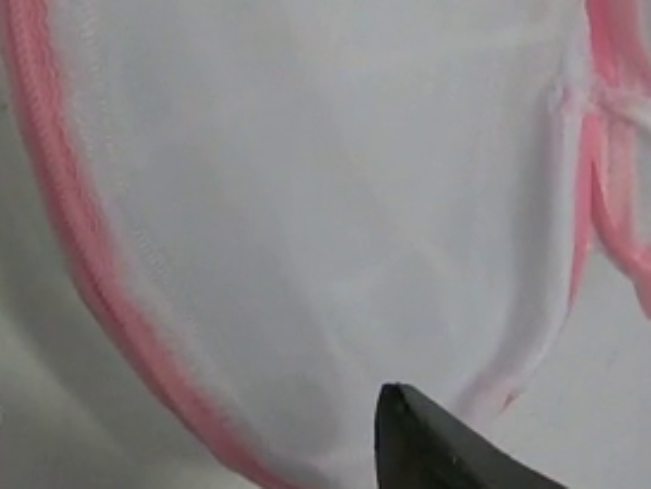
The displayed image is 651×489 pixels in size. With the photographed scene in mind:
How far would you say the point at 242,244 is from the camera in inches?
7.36

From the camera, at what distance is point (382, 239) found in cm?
22.7

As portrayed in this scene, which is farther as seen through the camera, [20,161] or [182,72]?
[182,72]

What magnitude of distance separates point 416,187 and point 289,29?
0.07 m

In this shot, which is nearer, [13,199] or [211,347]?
[13,199]

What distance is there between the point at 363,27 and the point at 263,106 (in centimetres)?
3.2

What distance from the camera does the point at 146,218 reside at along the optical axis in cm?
16.4

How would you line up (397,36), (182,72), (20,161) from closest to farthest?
(20,161), (182,72), (397,36)

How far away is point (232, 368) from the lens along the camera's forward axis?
19.5cm

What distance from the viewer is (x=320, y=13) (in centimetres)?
18.6

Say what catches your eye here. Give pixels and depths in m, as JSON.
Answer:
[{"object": "laundry bag", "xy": [337, 63], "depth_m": 0.194}]

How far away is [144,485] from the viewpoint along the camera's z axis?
0.18 m

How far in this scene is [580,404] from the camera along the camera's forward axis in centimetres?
36.9

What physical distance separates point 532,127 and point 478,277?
44 mm

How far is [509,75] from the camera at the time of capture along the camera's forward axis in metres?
0.25

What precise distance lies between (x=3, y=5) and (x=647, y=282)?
172 millimetres

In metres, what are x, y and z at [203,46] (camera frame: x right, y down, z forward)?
(-0.022, -0.035, 0.164)

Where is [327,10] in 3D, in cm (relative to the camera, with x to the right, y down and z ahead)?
(0.0, -4.6, 18.8)
